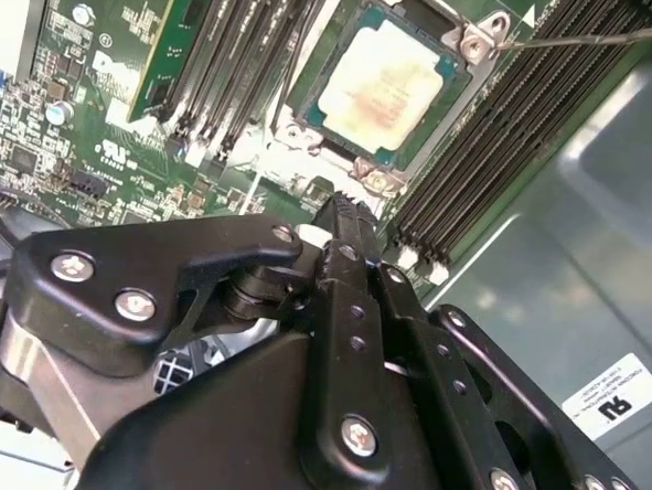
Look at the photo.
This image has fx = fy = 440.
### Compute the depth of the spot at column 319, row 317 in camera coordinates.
3.5 inches.

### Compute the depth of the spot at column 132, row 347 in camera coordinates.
2.5 inches.

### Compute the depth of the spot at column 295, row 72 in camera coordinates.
7.4 inches.

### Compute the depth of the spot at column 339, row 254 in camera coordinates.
4.7 inches.

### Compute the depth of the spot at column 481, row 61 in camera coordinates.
7.4 inches.

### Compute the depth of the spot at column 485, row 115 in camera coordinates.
7.8 inches.

